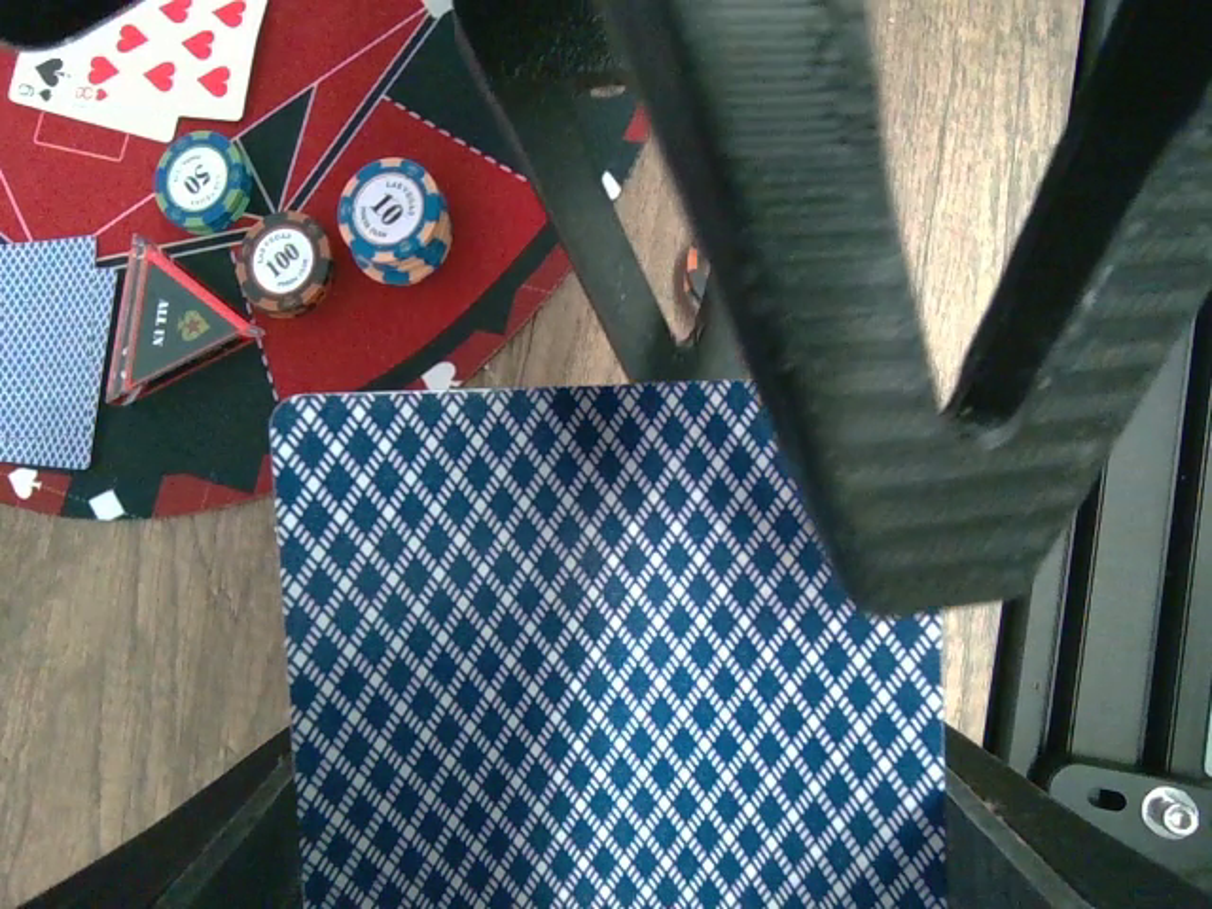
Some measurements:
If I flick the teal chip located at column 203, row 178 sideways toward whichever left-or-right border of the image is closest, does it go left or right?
Left.
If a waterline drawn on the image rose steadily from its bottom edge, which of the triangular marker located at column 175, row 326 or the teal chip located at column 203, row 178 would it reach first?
The triangular marker.
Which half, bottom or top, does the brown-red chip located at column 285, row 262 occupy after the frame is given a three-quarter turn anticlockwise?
Top.
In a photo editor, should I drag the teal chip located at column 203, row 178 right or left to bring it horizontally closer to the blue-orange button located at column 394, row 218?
Right.
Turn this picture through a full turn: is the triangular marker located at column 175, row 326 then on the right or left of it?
Left.
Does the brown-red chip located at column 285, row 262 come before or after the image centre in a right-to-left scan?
After.
